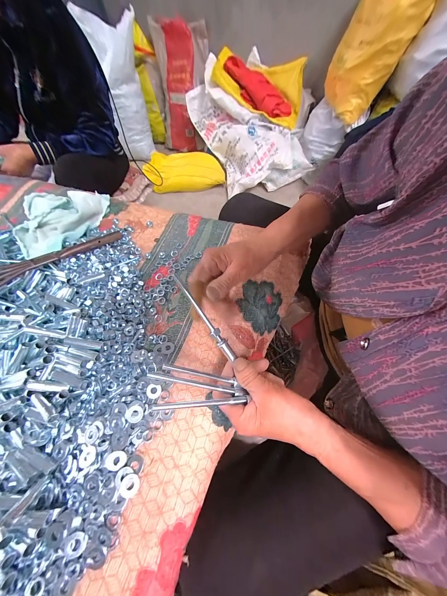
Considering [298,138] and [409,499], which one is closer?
[409,499]

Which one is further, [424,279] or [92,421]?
[92,421]

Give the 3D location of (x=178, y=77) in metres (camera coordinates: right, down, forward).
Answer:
(-0.290, -1.411, 1.301)

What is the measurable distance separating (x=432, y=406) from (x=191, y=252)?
369 millimetres

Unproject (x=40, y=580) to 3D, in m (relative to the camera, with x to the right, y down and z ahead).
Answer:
(-0.170, 0.262, 0.189)

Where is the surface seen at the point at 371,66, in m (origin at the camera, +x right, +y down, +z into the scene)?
(0.738, -1.154, 1.013)

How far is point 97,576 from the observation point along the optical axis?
0.19 metres

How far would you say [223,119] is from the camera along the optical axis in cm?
125.6

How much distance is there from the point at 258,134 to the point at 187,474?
1.63m

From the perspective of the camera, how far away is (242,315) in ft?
1.02

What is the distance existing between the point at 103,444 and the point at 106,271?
0.25 m

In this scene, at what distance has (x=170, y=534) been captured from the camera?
7.92 inches

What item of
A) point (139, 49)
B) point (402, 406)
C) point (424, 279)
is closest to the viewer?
point (424, 279)

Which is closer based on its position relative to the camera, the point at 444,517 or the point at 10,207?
the point at 444,517

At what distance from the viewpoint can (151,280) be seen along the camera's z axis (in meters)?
0.37

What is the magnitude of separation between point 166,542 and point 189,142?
1.99 metres

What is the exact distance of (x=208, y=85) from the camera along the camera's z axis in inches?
42.70

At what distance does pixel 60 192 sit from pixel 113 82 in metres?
1.20

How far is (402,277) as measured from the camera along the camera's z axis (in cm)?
19.1

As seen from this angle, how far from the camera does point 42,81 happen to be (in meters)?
0.60

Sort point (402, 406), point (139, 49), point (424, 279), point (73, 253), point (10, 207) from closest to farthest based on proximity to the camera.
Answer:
point (424, 279) → point (402, 406) → point (73, 253) → point (10, 207) → point (139, 49)

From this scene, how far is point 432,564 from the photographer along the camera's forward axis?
0.579 ft

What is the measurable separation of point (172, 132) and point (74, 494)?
1.91m
